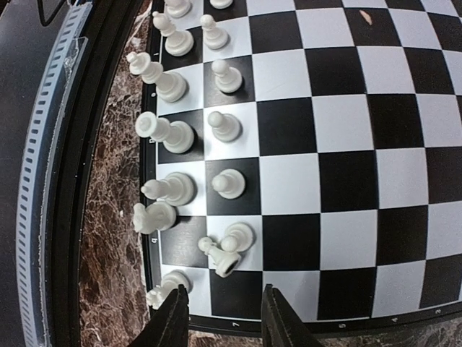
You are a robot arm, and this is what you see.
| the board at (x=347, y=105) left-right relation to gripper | right |
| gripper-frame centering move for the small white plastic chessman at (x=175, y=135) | left: 2.7 cm and up: 4.9 cm |
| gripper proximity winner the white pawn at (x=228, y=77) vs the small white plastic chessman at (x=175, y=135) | the small white plastic chessman |
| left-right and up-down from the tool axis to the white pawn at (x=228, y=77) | right: 0.2 cm and up: 7.9 cm |
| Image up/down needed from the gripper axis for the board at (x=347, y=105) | up |
